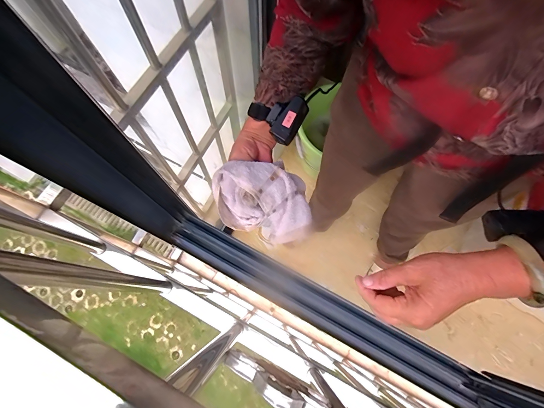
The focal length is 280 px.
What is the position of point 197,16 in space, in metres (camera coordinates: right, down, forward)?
(-0.173, -0.436, 0.649)

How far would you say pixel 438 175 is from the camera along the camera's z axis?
49.4cm

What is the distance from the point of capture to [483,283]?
26.5cm

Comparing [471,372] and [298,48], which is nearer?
[298,48]

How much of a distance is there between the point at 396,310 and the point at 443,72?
0.739ft

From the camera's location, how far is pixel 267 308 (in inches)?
43.28

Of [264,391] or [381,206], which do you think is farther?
[381,206]

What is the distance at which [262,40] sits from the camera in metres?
0.668

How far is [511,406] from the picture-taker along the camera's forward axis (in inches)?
17.68

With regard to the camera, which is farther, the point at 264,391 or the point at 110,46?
the point at 110,46

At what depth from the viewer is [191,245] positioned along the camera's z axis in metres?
0.637

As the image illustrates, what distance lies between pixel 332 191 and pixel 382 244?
38.6cm

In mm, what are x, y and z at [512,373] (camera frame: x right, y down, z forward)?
(909, 644, 1059)

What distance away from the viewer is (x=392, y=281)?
30.3cm

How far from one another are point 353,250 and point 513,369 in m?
0.731

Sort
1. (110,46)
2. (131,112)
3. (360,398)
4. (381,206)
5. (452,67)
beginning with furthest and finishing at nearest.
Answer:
(381,206) → (110,46) → (131,112) → (360,398) → (452,67)

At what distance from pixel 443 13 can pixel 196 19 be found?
61.6 centimetres

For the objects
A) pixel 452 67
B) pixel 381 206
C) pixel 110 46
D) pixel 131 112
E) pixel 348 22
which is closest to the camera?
pixel 452 67

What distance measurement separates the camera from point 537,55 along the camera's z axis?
0.177m

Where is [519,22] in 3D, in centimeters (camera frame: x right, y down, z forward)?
(15.1, -11.1, 17.1)

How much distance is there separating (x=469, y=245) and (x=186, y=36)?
4.122 feet

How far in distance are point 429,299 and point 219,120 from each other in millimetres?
836

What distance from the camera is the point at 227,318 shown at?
0.410m
